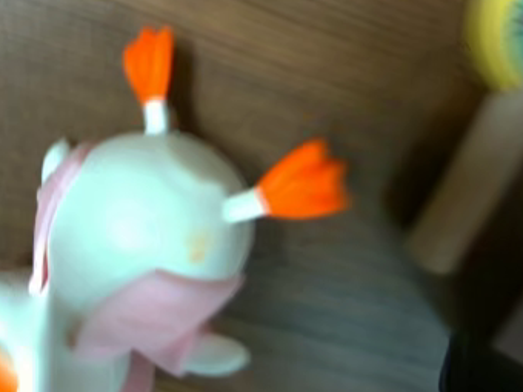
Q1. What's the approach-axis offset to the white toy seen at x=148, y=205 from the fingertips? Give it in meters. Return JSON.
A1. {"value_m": 0.024}

